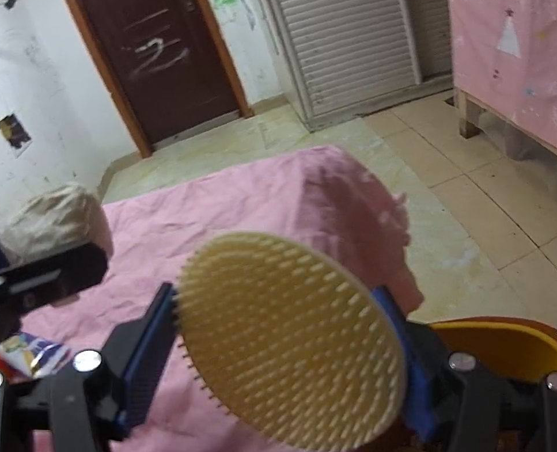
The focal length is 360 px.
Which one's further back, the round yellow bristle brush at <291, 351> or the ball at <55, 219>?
I'd go with the ball.
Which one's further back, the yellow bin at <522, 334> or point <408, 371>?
I'd go with the yellow bin at <522, 334>.
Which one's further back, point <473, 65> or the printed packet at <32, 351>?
I'd go with point <473, 65>.
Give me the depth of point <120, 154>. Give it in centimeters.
Approximately 250.5 centimeters.
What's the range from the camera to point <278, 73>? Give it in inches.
Approximately 86.3 inches.
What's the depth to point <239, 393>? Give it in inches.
3.7 inches from the camera.
